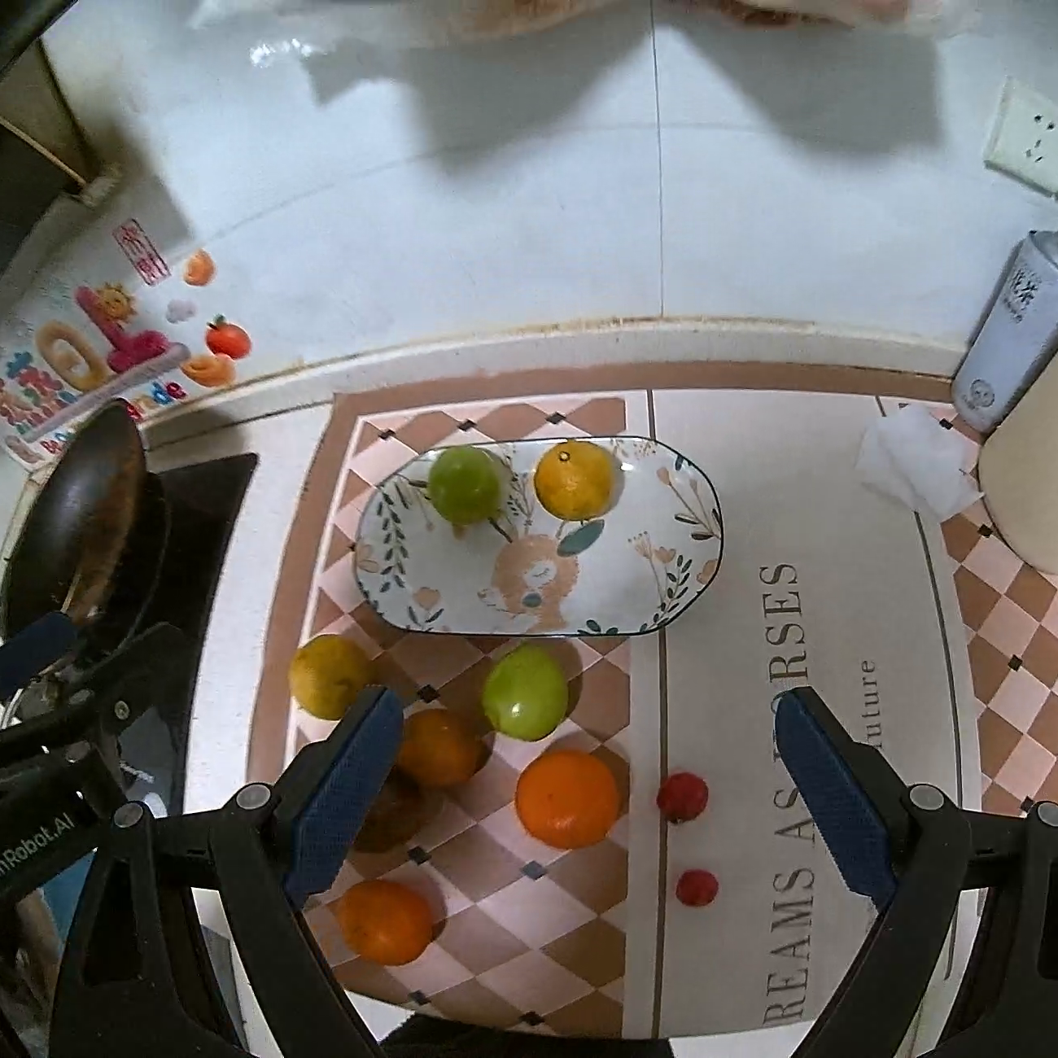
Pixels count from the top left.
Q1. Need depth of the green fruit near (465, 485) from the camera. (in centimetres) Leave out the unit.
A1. 35.0

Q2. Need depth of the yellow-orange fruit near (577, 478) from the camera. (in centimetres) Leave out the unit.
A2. 33.6

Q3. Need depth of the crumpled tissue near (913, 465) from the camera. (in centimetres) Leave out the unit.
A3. 36.3

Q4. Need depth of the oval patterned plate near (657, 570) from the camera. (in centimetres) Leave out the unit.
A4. 35.3

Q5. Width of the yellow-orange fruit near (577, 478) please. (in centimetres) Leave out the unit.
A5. 6.0

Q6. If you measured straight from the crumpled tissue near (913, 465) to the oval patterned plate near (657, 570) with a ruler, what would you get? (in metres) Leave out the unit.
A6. 0.248

